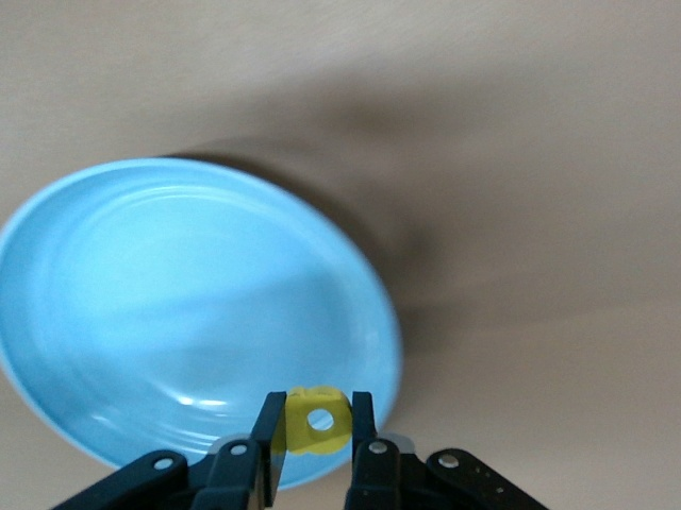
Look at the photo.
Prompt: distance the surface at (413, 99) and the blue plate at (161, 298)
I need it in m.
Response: ~0.158 metres

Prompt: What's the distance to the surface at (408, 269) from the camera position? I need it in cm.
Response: It's 20.6 centimetres away.

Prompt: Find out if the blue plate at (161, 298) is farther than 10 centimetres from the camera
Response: yes

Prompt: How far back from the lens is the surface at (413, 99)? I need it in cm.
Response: Its depth is about 17.4 centimetres.

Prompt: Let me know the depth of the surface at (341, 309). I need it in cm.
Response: That's 20.7 centimetres.

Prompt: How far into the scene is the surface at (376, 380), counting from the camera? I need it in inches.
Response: The camera is 8.4 inches from the surface at (376, 380).

